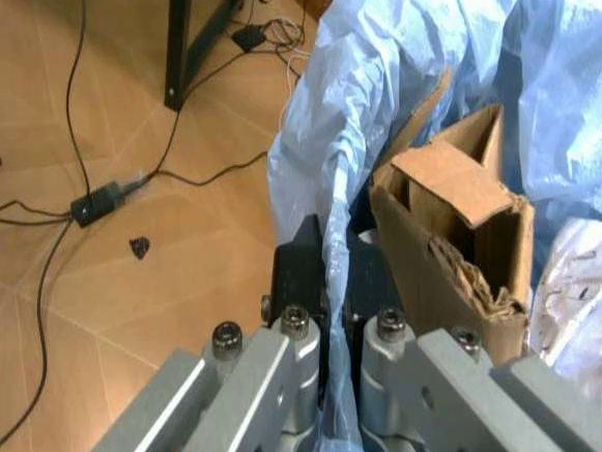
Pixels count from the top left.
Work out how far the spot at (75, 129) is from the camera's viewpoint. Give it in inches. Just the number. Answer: 40.0
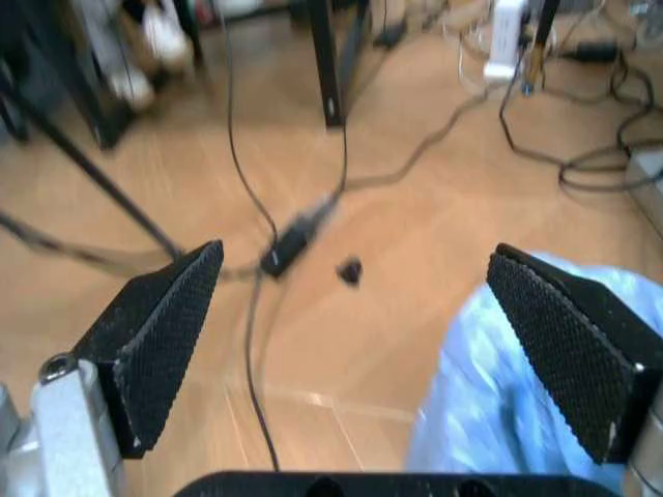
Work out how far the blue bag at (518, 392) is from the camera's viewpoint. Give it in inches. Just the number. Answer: 9.4
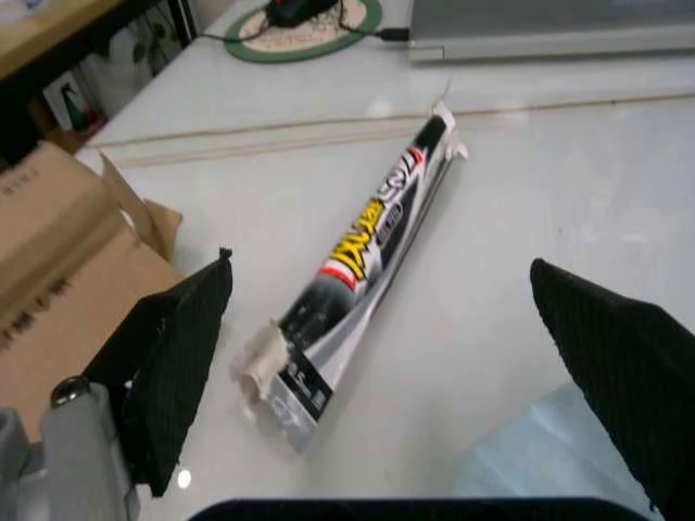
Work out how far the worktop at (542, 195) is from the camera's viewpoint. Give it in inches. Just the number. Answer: 9.2
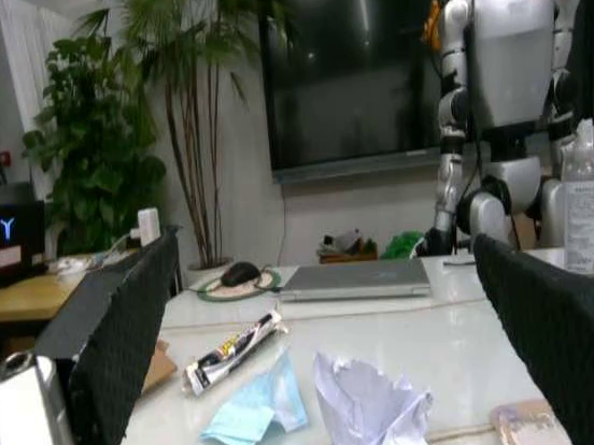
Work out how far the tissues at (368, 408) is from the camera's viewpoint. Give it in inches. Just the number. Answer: 12.6
